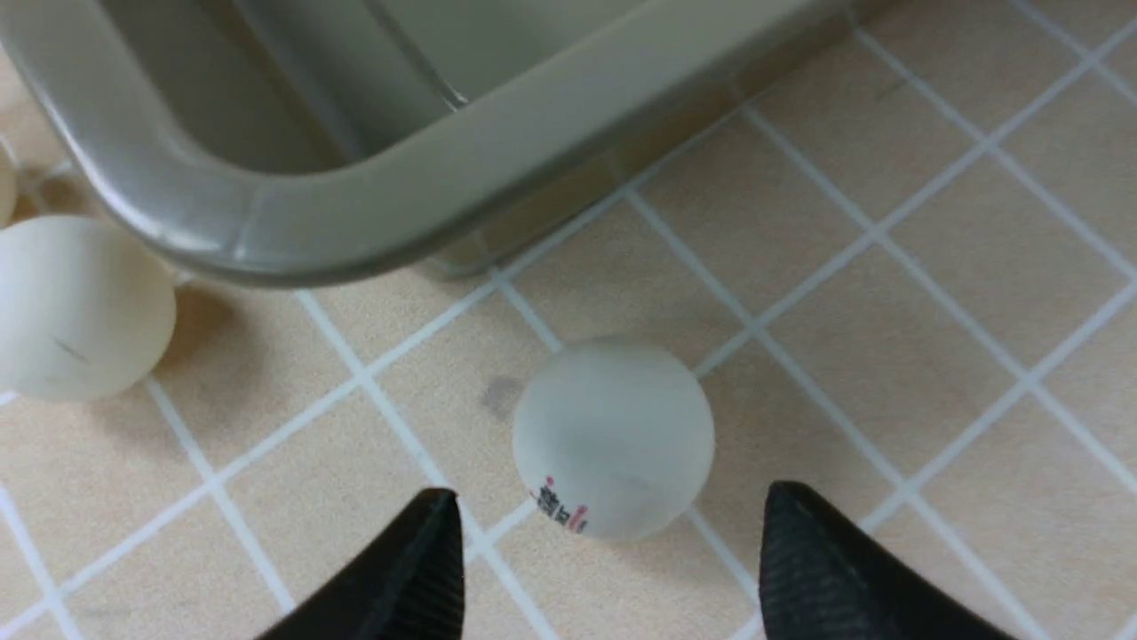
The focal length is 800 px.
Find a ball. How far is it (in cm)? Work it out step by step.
Pixel: (614, 423)
Endpoints: (613, 337), (613, 539)
Apparent size = 539 - 337 = 202 px
Actual size ≈ 3.7 cm
Distance = focal length * actual size / apparent size = 800 * 3.7 / 202 = 14.7 cm
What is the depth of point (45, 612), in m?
0.171
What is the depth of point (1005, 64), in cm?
21.1
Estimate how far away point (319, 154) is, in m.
0.196
